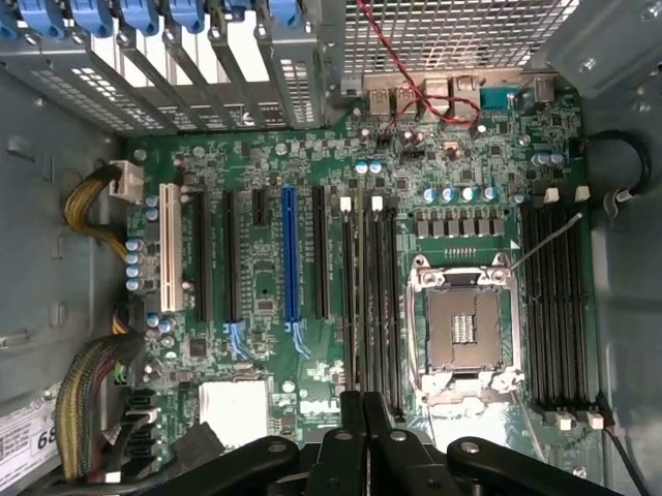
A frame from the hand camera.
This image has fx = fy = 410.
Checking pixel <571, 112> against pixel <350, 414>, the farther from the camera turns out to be pixel <571, 112>.
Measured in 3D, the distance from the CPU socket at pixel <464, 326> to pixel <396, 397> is 3 inches.
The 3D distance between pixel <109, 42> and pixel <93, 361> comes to 6 inches.
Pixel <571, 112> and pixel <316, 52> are 8 inches apart.
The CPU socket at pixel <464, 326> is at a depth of 11 inches.
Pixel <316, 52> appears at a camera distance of 7 inches.
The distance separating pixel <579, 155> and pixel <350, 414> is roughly 10 inches.
